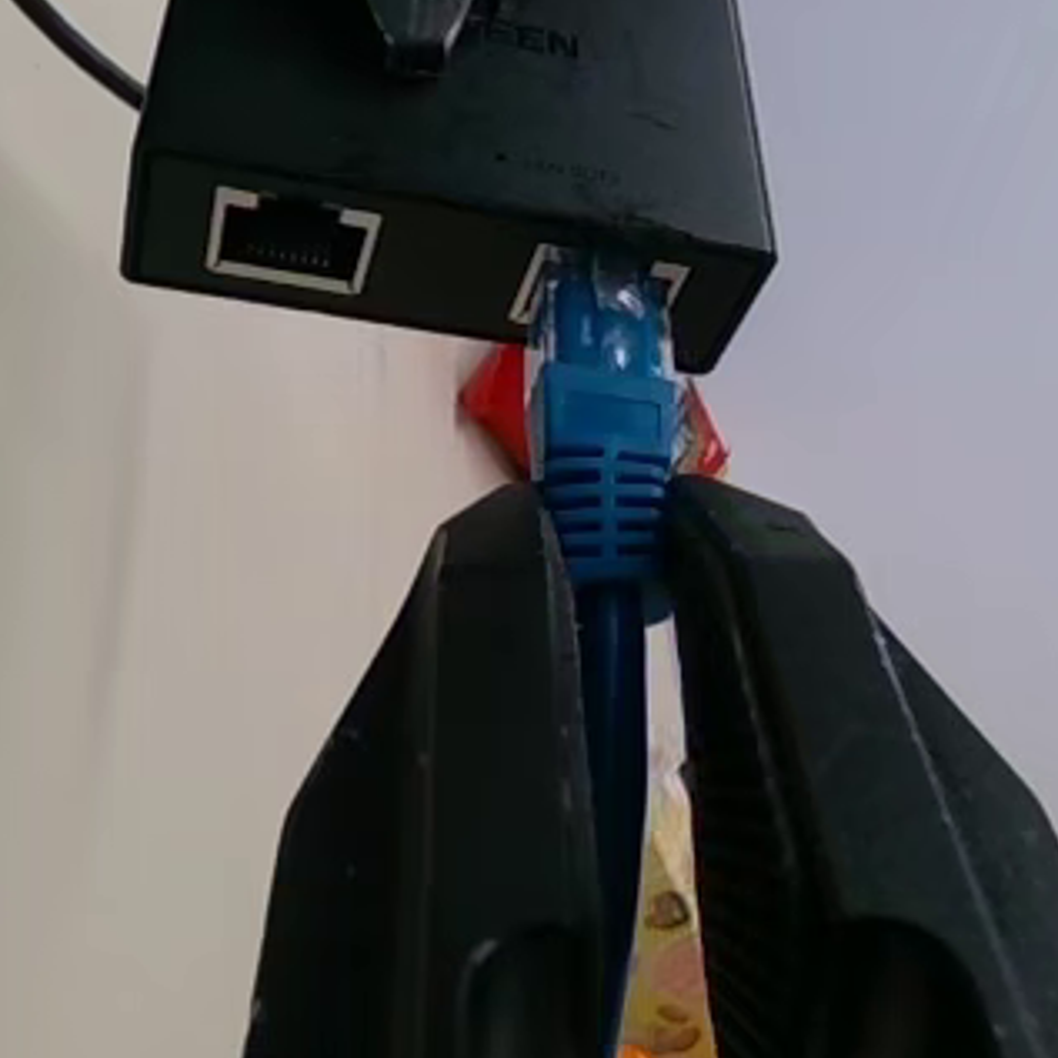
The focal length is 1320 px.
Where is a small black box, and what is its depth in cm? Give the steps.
Location: (325, 185)
Endpoints: (159, 54), (762, 186)
Span in pixels = √((762 − 159)² + (186 − 54)²) = 617 px
Real span ≈ 5.9 cm
Distance = focal length × real span ÷ span in pixels = 1320 × 5.9 ÷ 617 = 12.6 cm
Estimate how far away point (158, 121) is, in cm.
11.4
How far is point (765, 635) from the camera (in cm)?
7.4
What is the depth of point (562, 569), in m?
0.087
